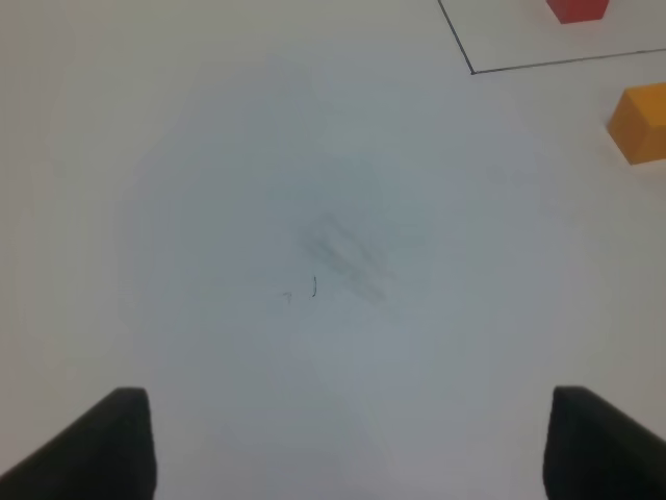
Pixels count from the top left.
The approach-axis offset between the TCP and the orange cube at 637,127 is 34.5 cm.
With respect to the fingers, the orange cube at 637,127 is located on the right.
